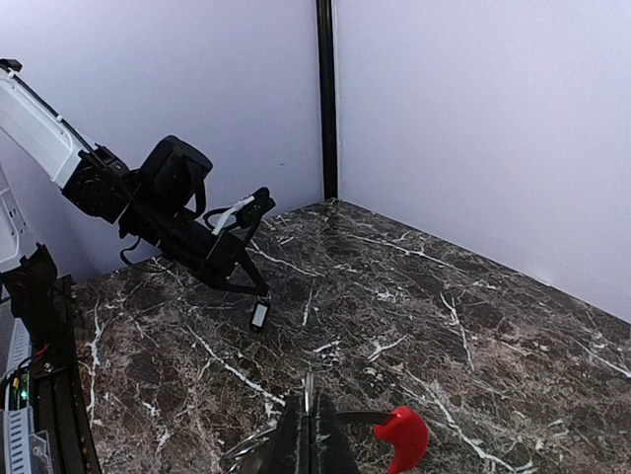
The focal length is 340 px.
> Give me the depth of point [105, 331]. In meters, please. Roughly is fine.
0.45 m
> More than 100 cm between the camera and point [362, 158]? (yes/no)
No
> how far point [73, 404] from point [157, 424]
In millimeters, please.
128 mm
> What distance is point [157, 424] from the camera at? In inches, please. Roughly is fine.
12 in
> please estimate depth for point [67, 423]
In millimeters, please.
294 mm
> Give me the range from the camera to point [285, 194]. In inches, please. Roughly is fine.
35 in
